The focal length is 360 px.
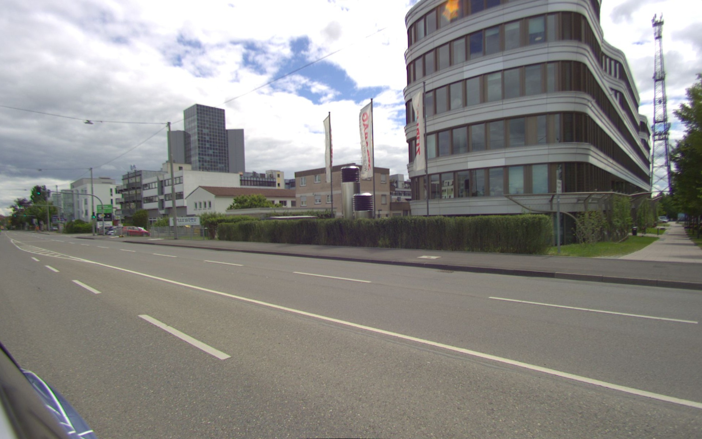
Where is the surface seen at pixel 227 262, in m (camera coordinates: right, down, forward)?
(-4.71, 1.73, 14.57)

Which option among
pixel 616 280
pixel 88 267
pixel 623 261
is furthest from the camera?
pixel 88 267

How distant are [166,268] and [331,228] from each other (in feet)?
29.7

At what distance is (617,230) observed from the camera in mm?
27497

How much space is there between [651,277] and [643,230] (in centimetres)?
4655

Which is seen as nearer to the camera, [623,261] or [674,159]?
[623,261]

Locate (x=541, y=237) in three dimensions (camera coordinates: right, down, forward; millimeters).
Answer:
(6892, 666, 12820)

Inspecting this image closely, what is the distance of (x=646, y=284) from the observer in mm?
7925

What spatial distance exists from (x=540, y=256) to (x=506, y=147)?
17.6 meters

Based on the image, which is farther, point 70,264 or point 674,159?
point 674,159

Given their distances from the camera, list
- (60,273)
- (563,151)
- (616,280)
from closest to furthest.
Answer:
(616,280) → (60,273) → (563,151)

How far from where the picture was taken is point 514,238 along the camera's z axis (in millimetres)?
13465

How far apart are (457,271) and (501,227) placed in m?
4.12

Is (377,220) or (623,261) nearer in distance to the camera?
(623,261)

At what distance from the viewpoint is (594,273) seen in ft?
29.0

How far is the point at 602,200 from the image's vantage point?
26.7m

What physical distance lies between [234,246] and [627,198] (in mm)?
32741

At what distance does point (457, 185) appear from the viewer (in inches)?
1186

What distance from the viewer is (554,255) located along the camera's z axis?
1217cm

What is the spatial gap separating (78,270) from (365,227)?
11.8m

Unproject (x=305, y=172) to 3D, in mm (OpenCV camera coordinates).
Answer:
(-5969, -6601, 53776)

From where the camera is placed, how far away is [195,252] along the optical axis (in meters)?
20.5

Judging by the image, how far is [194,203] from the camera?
222ft
